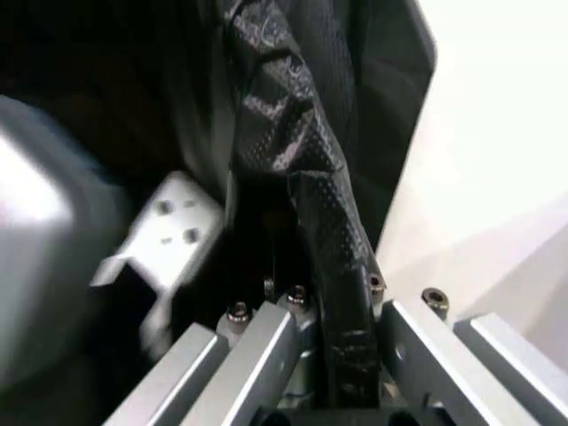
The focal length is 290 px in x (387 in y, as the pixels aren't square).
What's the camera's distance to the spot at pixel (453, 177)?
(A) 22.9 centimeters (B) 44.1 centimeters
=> (B)
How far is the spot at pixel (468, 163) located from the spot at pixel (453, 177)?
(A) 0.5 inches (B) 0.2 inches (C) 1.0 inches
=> (C)
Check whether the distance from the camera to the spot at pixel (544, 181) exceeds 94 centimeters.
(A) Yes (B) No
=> (B)
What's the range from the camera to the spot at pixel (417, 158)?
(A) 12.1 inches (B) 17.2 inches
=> (B)
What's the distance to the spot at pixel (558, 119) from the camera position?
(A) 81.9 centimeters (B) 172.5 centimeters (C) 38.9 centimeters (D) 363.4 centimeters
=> (C)
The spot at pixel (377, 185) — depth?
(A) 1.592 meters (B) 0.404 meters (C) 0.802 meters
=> (B)
